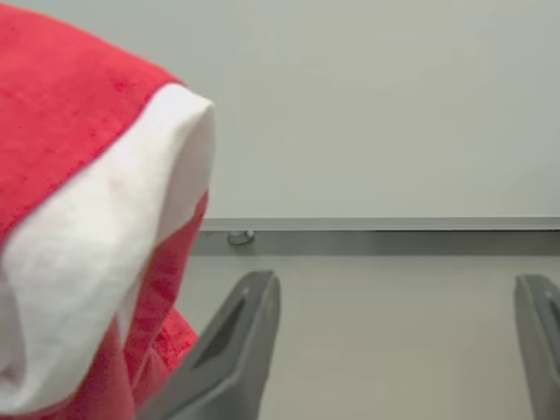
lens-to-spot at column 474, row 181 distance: 0.71 metres.
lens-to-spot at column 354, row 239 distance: 0.87 metres.
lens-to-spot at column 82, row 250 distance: 0.12 metres.
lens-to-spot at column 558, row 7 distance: 0.58 metres.
